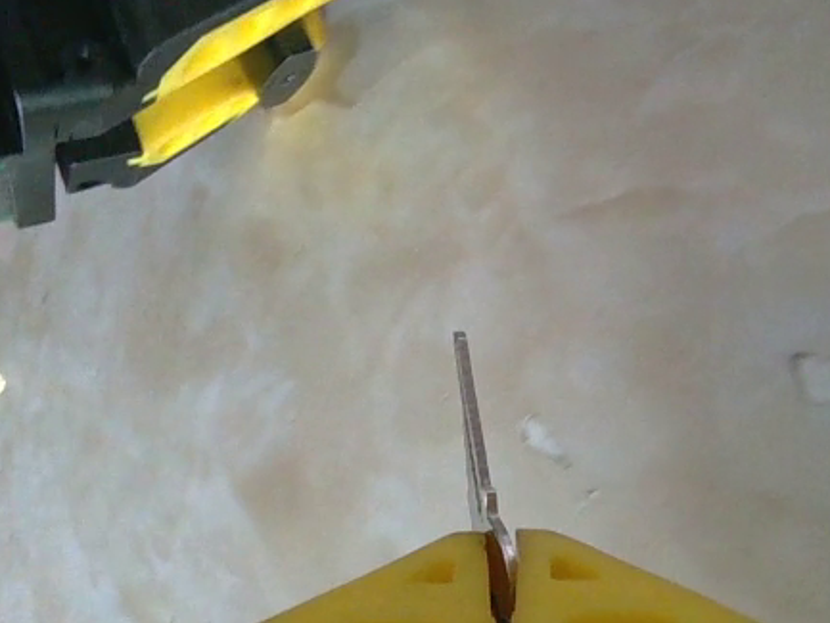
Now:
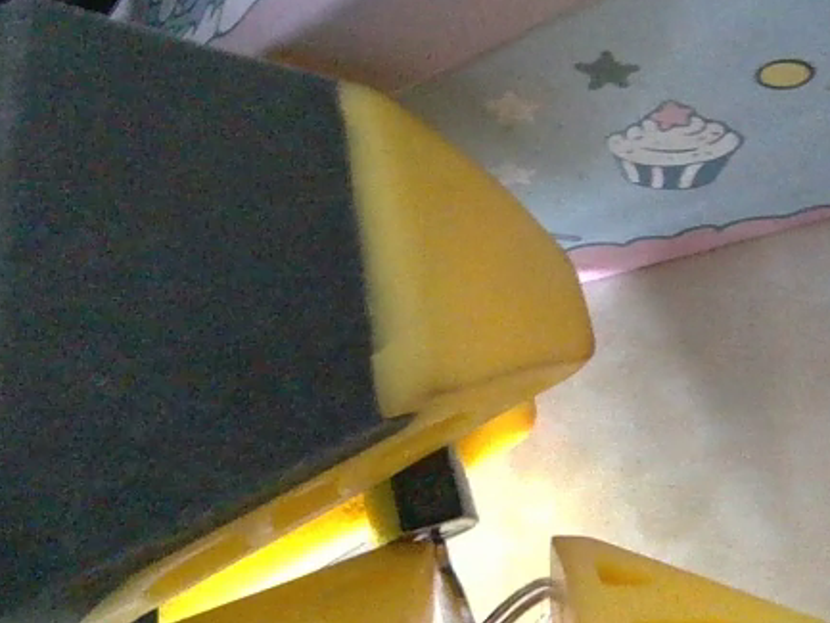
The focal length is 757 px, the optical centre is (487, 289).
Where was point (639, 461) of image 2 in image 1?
[461, 161]
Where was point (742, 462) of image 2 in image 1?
[524, 145]
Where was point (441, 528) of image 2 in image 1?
on the gripper
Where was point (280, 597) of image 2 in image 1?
on the gripper
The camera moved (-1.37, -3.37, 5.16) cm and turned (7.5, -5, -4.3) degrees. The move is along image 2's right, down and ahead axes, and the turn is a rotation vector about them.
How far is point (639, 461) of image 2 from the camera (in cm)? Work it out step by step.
Match in image 1: (461, 161)
Lens distortion: small
Without the rotation = (461, 161) rotated by (-7.5, 5, 4.3) degrees = (533, 262)
Shift in y = 262 - 461 = -199 px
Pixels from centre = 262 - 289 = -27 px
Depth = (focal length * move down - pixels from centre * move ahead) / shift = (757 * (-3.37) - (-27) * 5.16) / (-199) = (-2551.09 - (-139.32)) / (-199) = -2411.77 / (-199) = 12.1 cm
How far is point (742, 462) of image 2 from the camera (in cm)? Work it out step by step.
Match in image 1: (524, 145)
Lens distortion: small
Without the rotation = (524, 145) rotated by (-7.5, 5, 4.3) degrees = (597, 251)
Shift in y = 251 - 462 = -211 px
Pixels from centre = 251 - 289 = -38 px
Depth = (focal length * move down - pixels from centre * move ahead) / shift = (757 * (-3.37) - (-38) * 5.16) / (-211) = (-2551.09 - (-196.08)) / (-211) = -2355.01 / (-211) = 11.2 cm
